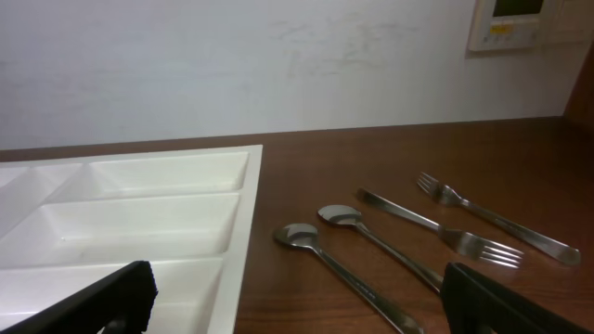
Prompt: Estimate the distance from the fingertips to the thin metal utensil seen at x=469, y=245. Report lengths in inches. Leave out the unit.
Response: 11.7

